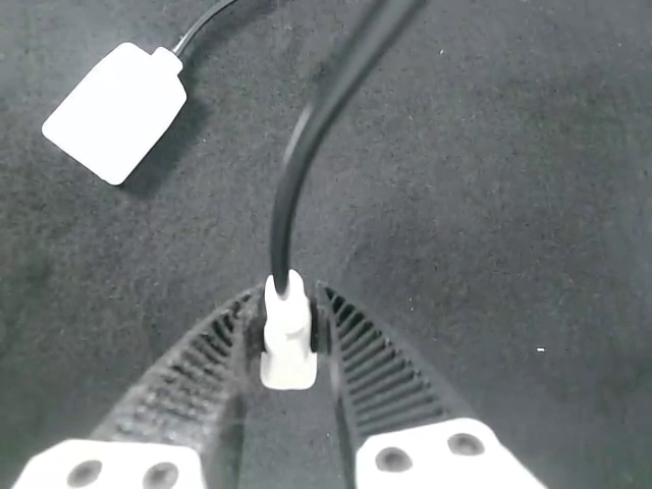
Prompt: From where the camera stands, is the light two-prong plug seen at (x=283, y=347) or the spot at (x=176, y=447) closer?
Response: the spot at (x=176, y=447)

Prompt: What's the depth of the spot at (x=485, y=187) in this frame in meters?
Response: around 0.187 metres

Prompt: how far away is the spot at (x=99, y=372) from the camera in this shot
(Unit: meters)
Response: around 0.175 metres

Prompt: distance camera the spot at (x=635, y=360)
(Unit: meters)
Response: around 0.176 metres

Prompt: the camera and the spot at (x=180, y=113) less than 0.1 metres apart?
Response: no

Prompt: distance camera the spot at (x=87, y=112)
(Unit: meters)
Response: around 0.173 metres

